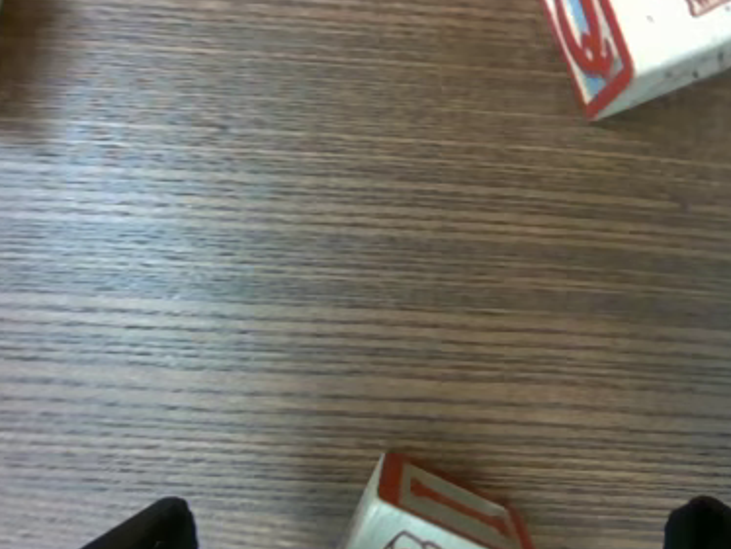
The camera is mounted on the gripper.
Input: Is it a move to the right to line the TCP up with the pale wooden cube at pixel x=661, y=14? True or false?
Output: True
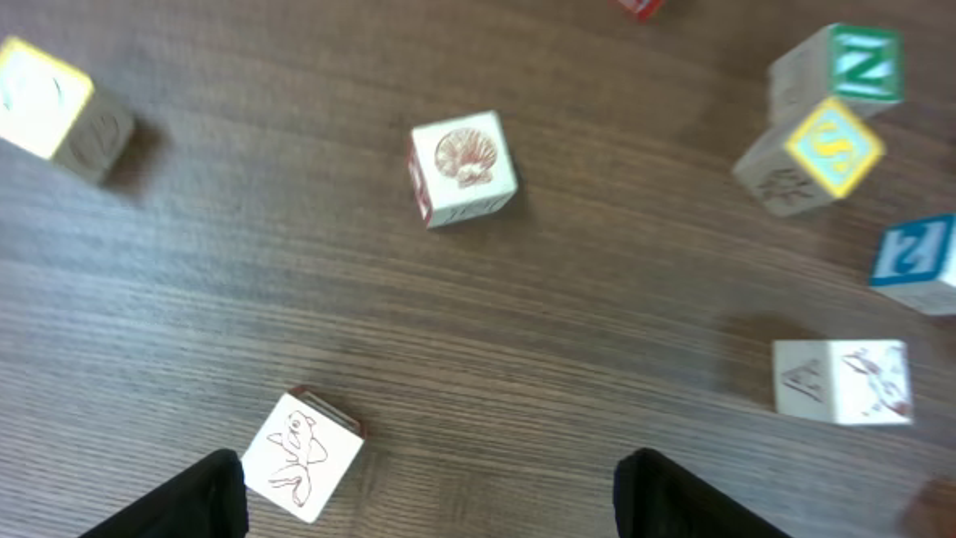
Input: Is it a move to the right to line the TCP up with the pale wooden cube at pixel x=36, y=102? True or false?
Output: False
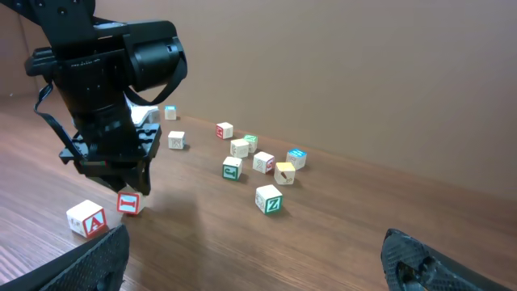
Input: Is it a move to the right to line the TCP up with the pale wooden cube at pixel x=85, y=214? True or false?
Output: False
